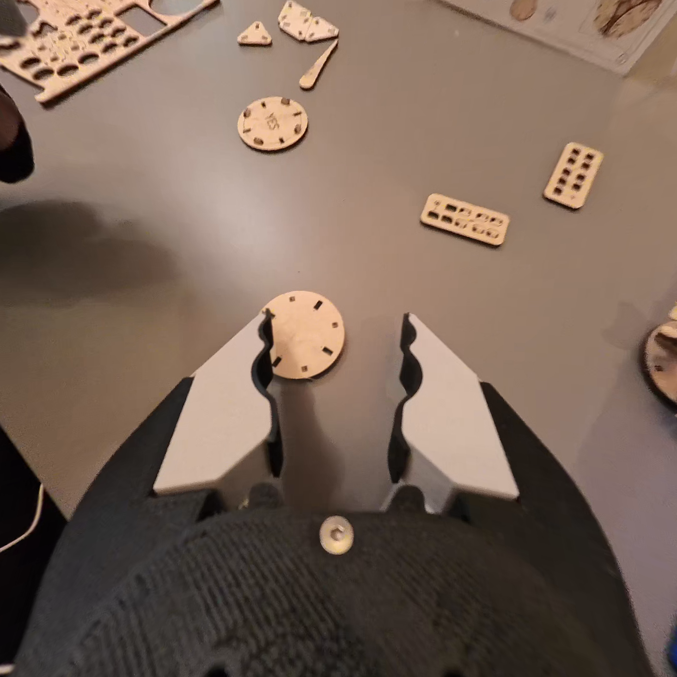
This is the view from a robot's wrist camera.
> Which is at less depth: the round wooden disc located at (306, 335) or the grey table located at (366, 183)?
the round wooden disc
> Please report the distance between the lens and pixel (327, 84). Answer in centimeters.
23.0 centimeters
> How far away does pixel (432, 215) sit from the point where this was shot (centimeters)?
19.1 centimeters
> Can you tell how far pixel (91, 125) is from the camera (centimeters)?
22.2 centimeters
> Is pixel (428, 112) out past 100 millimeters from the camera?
yes
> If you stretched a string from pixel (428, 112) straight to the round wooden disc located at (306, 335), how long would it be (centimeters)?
20.2 centimeters
